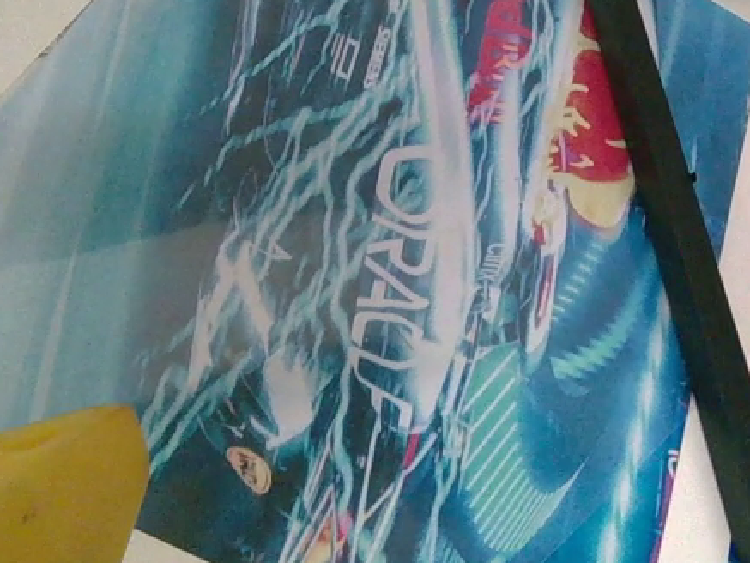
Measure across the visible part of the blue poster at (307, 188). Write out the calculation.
Physical size ≈ 24.4 cm
Endpoints: (36, 64), (679, 358)
Size in the image = √((679 - 36)² + (358 - 64)²) = 707 px
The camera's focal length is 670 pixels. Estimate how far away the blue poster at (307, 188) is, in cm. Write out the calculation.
Distance = focal length × physical size / size in the image = 670 × 24.4 / 707 = 23.1 cm
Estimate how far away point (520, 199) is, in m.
0.253
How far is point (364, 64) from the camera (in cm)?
25.5
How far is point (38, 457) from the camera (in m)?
0.075
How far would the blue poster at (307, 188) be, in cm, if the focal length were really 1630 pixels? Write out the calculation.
Distance = focal length × physical size / size in the image = 1630 × 24.4 / 707 = 56.3 cm
